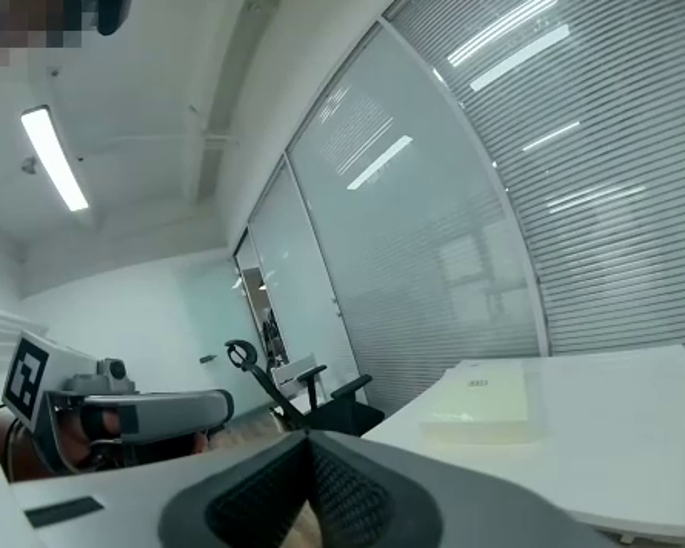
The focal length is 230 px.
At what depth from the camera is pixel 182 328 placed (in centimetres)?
234.0

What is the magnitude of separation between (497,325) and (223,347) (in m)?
2.766

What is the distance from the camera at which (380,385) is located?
124.7cm

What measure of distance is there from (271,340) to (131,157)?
2.727 m

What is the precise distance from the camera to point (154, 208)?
2.633 m

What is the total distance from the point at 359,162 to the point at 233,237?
2.140 metres

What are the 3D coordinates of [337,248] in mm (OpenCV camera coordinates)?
(-25, -149, 1361)

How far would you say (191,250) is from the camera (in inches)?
107.55

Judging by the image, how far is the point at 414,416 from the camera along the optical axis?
57.8 centimetres

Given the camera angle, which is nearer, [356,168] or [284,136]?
[356,168]

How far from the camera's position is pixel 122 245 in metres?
2.258

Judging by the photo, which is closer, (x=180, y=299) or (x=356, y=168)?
(x=356, y=168)

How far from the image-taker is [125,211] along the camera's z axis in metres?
2.399

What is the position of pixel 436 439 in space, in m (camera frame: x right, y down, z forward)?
(0.234, 0.380, 0.451)

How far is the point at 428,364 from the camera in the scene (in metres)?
1.004

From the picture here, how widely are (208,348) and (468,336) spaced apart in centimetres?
270.7

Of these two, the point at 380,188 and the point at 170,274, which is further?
the point at 170,274
